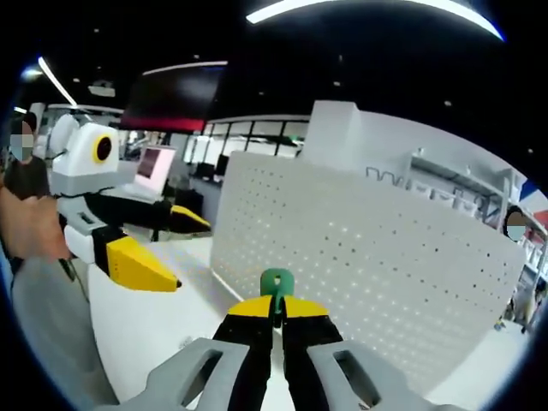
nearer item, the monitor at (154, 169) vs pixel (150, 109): pixel (150, 109)
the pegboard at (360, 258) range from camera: 260 mm
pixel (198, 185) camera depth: 2622 mm
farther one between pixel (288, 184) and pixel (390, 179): pixel (390, 179)
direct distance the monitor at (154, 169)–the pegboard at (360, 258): 908 mm
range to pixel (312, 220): 314 mm
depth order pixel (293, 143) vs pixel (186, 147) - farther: pixel (186, 147)
